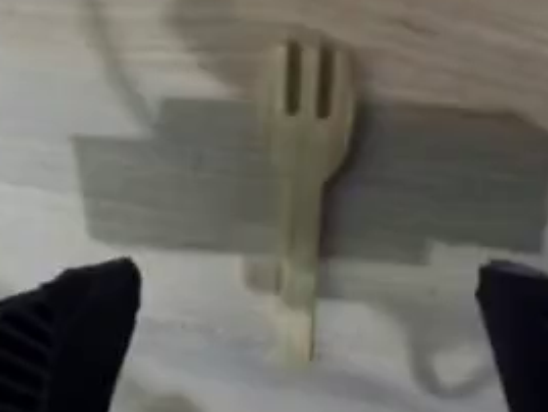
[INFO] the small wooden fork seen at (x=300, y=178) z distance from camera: 8.5 inches
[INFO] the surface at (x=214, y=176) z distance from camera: 8.9 inches
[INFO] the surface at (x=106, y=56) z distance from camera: 8.3 inches
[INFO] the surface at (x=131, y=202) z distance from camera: 9.3 inches
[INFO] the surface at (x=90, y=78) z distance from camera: 8.5 inches
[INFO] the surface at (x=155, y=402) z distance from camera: 11.0 inches
